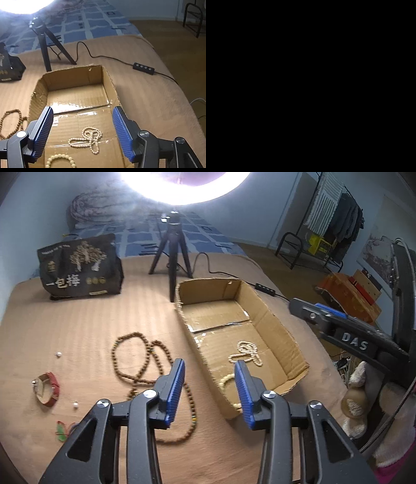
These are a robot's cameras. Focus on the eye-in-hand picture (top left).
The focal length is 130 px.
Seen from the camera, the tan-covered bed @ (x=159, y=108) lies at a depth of 29.6 cm.
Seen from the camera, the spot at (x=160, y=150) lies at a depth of 7.2 cm.
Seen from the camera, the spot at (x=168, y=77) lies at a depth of 36.7 cm.
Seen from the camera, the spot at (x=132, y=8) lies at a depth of 144.9 cm.
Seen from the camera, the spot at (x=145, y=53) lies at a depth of 46.1 cm.
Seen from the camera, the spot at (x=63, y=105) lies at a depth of 30.3 cm.
